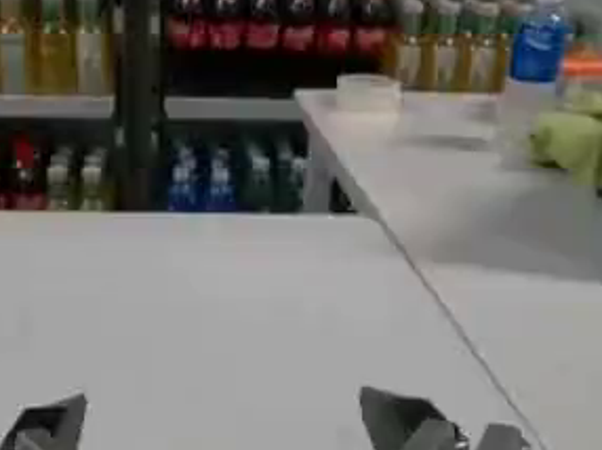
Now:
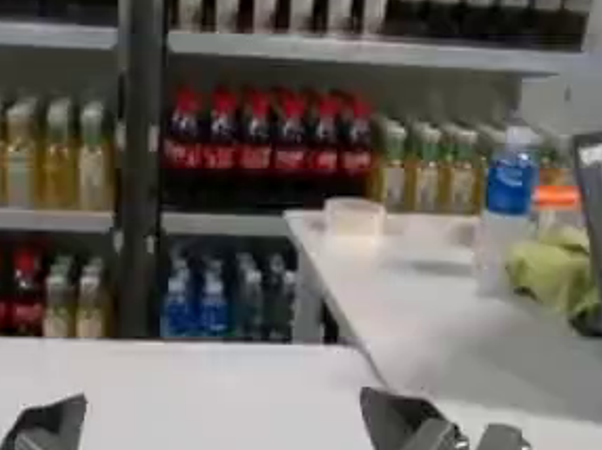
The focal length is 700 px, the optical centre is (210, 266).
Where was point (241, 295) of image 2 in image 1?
[248, 183]
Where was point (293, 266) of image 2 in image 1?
[303, 150]
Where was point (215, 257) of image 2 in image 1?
[222, 145]
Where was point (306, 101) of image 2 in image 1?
out of view
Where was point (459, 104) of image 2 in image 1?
out of view
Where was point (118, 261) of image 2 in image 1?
[121, 148]
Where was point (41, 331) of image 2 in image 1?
hidden
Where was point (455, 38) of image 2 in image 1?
out of view
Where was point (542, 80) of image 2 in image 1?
out of view
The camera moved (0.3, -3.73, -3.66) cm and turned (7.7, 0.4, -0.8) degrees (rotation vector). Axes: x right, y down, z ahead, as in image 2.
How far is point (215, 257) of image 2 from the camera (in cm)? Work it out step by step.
In image 1: (222, 145)
Lens distortion: small
Corrected for the turn = (222, 145) rotated by (-7.7, -0.4, 0.8) degrees = (218, 240)
Parallax in y = 240 - 257 = -17 px
Pixels from centre = 240 - 266 = -26 px
Depth = (focal length × move down - pixels from centre × move ahead) / parallax = (700 × (-3.73) - (-26) × (-3.66)) / (-17) = (-2611 - 95.16) / (-17) = -2706.16 / (-17) = 159.2 cm
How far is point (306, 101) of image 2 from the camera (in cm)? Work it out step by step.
In image 1: out of view, so can't triangulate
Depth by eye ≈ 147.5 cm
